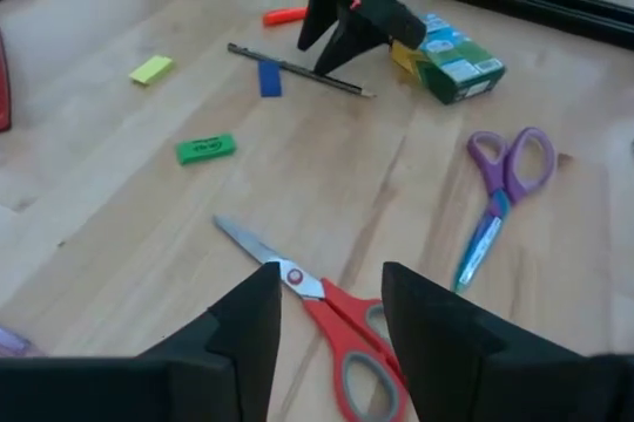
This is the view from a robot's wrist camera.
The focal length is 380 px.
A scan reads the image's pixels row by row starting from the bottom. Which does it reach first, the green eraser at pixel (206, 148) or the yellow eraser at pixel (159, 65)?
the green eraser
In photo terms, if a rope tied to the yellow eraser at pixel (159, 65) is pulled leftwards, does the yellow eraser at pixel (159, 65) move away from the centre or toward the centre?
away from the centre
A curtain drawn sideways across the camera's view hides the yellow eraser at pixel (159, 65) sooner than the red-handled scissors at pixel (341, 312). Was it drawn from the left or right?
left
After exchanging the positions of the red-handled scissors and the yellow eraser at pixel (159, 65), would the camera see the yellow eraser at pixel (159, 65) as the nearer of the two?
yes
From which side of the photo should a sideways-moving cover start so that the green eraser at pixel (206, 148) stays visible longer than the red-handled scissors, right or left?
right
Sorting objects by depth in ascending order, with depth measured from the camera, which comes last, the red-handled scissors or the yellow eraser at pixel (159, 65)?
the yellow eraser
